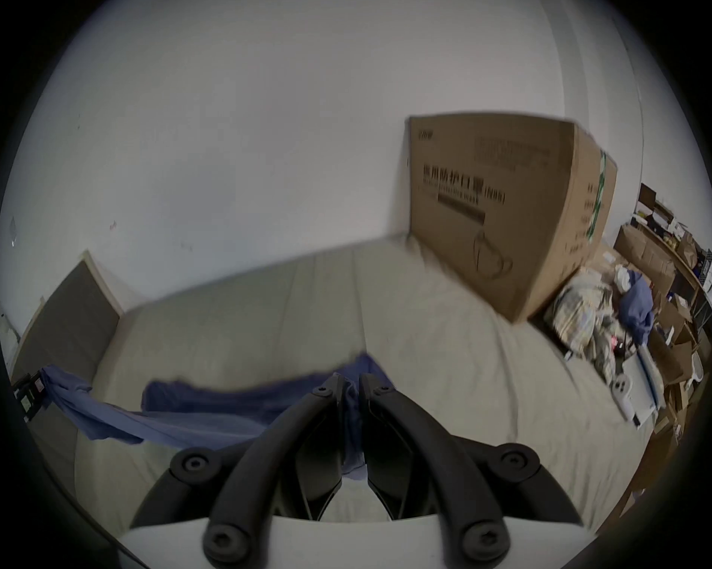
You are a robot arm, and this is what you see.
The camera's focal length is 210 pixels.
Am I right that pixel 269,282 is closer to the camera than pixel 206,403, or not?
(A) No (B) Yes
A
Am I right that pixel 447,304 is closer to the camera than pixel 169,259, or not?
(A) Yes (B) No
A
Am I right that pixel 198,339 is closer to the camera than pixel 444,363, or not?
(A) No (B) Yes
A
